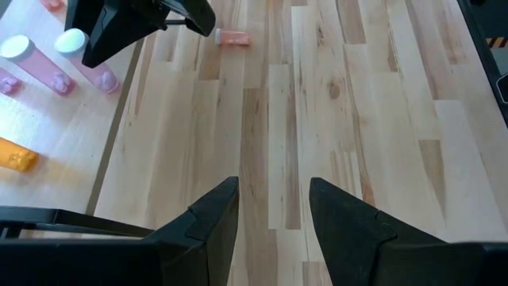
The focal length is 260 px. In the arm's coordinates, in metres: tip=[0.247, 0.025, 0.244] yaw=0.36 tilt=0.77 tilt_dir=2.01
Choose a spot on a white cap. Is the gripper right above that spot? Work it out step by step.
White cap: at (71, 40)
Going straight down, the gripper lands at: (278, 238)
Gap right in the image ≈ -0.177 m
Gap up in the image ≈ 0.149 m
Image right, in the arm's axes = (cos(yaw), sin(yaw)) = (cos(0.36), sin(0.36)) = (0.936, 0.352)
Image up, in the arm's axes = (-sin(yaw), cos(yaw)) = (-0.352, 0.936)
Move = gap right × image right + gap up × image up = -0.177 × (0.936, 0.352) + 0.149 × (-0.352, 0.936) = (-0.218, 0.077) m
New position = tip + move = (0.247, 0.025) + (-0.218, 0.077) = (0.029, 0.102) m
Distance to move = √((-0.218)² + 0.077²) = 0.231 m
Lined up (within 0.02 m)? 0.231 ≥ 0.02, so no
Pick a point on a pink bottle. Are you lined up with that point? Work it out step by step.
Pink bottle: at (20, 51)
Going straight down, the gripper lands at: (278, 238)
Gap right in the image ≈ -0.222 m
Gap up in the image ≈ 0.140 m
Image right, in the arm's axes = (cos(yaw), sin(yaw)) = (cos(0.36), sin(0.36)) = (0.936, 0.352)
Image up, in the arm's axes = (-sin(yaw), cos(yaw)) = (-0.352, 0.936)
Move = gap right × image right + gap up × image up = -0.222 × (0.936, 0.352) + 0.140 × (-0.352, 0.936) = (-0.257, 0.053) m
New position = tip + move = (0.247, 0.025) + (-0.257, 0.053) = (-0.010, 0.078) m
Distance to move = √((-0.257)² + 0.053²) = 0.262 m
Lined up (within 0.02 m)? 0.262 ≥ 0.02, so no
